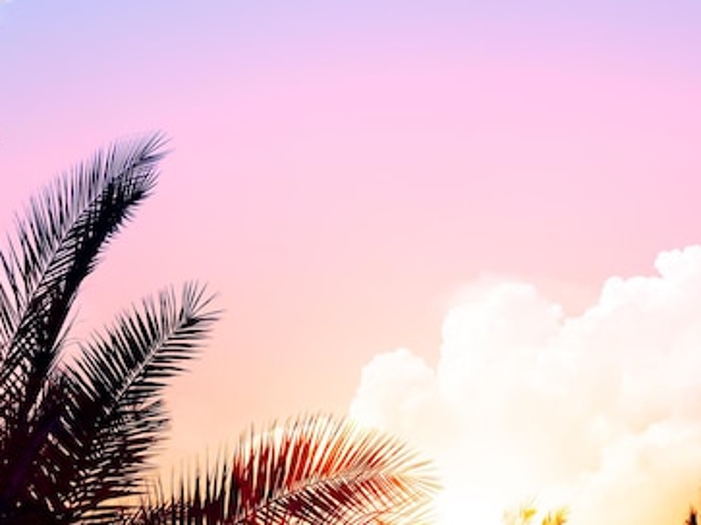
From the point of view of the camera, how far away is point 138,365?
7828 millimetres

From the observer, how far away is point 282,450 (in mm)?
7413

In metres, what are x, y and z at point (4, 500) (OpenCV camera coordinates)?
(-1.65, 1.14, 5.47)

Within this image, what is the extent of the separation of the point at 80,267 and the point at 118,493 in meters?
1.64

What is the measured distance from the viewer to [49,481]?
7.03 m

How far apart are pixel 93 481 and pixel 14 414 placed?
0.66 metres

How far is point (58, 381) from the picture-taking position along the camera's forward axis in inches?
300

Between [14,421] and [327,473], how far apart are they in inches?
78.6

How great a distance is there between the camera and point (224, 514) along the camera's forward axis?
284 inches

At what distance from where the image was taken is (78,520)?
277 inches

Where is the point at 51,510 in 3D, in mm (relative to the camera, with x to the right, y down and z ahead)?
(-1827, 1515, 7009)

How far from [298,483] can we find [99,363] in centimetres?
156

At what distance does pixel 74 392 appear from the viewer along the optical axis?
24.7 feet

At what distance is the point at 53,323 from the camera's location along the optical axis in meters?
7.85

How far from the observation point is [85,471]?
7332 millimetres

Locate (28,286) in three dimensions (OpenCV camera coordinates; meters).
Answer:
(-2.28, 0.17, 8.04)
